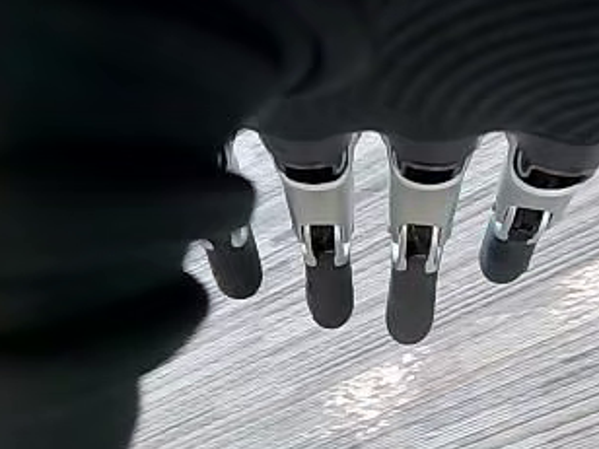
Q: How much depth separates point [214, 251] from point [172, 385]? (Unit: cm)
A: About 51.4 cm
Q: How much depth separates point [107, 121] from point [354, 329]? (Unit: cm)
A: About 57.0 cm
Q: How much depth separates point [471, 354] from point [286, 294]? (Unit: cm)
A: About 10.9 cm
Q: Measure point [354, 329] to point [172, 385], straight line. (Unit: cm)
A: About 23.7 cm
Q: what depth is point [325, 389] at
(Unit: cm)
A: About 60.7 cm
Q: Measure point [214, 251] to point [325, 389], straight line. (Unit: cm)
A: About 46.3 cm
